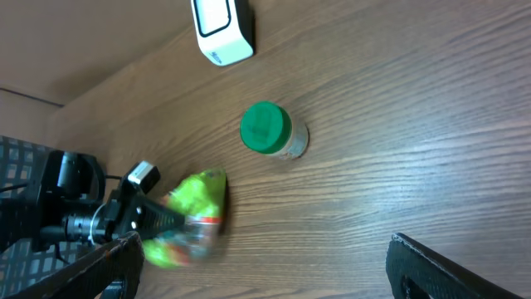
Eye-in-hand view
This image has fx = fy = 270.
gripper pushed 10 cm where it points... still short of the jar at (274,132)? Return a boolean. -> True
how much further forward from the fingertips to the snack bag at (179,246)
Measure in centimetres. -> 22.7 cm
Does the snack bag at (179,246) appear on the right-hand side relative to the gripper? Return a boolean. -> False
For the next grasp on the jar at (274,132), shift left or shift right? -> Right
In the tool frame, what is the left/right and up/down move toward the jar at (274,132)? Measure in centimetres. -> Right by 1.2 cm, down by 4.9 cm
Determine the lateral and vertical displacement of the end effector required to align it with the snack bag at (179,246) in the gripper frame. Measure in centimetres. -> Left by 12.4 cm, down by 22.4 cm
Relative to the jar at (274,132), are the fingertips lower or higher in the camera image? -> Lower
